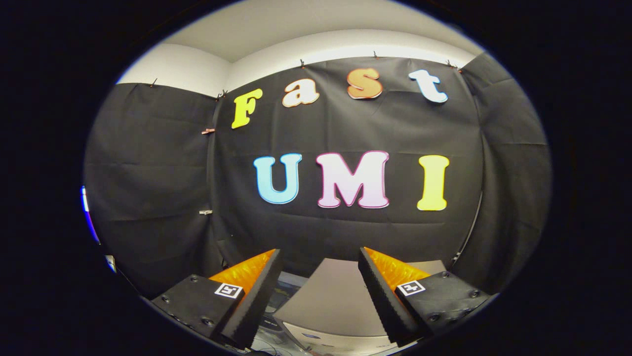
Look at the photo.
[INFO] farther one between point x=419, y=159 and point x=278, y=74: point x=278, y=74
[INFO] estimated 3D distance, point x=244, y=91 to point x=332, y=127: 91.4 cm
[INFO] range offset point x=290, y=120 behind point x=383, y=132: 18.0 cm
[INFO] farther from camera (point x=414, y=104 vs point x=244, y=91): point x=244, y=91
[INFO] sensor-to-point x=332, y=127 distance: 75.0 cm
